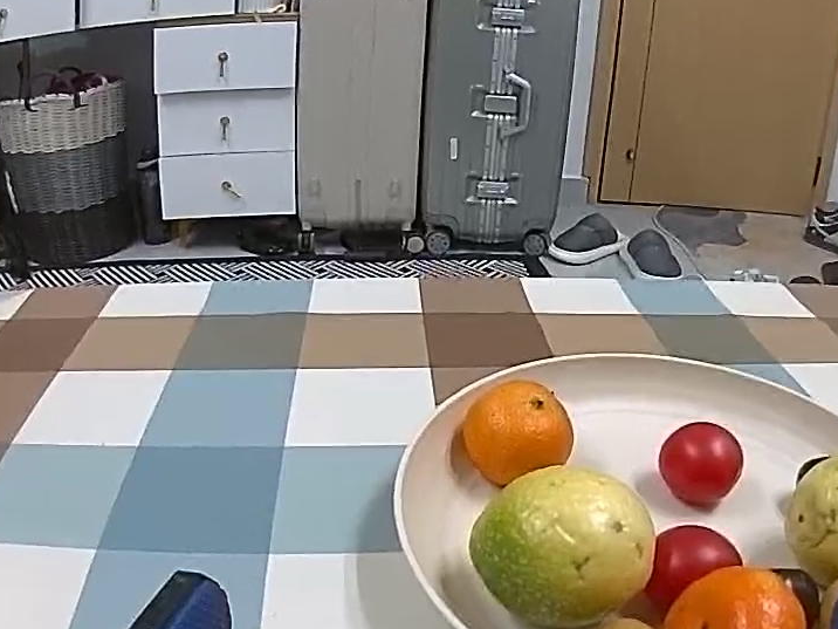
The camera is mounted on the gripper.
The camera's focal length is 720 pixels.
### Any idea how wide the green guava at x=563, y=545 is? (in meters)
0.049 m

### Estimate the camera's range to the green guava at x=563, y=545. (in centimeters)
The green guava at x=563, y=545 sits about 18.5 cm away.

